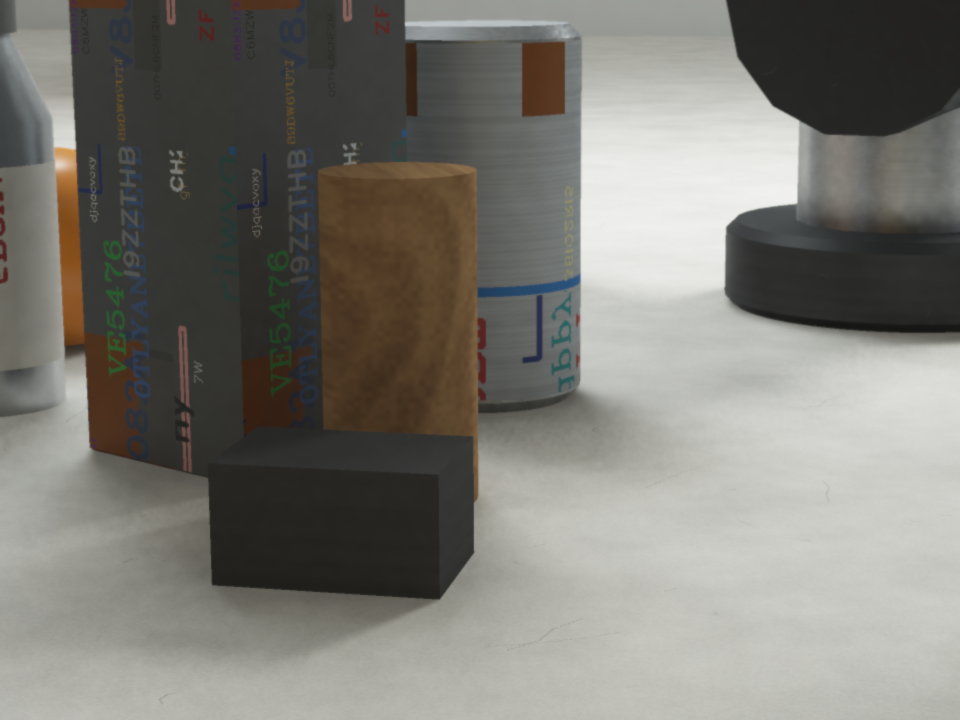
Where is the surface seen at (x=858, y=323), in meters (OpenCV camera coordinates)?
(0.146, -0.014, 0.763)

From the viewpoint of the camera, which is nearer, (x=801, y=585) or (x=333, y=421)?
(x=801, y=585)

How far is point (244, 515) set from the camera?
1.493 ft

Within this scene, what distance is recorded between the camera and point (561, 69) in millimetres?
619

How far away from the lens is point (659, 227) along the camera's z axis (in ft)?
3.48

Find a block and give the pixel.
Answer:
(342, 512)

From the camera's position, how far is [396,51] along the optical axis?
1.865ft

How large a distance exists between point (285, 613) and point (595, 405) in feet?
0.73

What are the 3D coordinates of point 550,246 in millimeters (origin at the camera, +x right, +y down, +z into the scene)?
(22, -36, 626)

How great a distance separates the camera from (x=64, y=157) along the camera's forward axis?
723 mm

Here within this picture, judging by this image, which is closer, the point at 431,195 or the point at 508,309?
the point at 431,195

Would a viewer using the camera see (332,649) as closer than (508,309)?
Yes

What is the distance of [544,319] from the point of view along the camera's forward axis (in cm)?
62.9

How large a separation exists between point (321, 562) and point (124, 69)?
17.2 cm

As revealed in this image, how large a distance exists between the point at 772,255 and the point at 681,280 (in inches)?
4.31

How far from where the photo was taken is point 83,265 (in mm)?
576

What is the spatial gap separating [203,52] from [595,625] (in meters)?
0.20

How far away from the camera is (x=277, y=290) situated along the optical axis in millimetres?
544
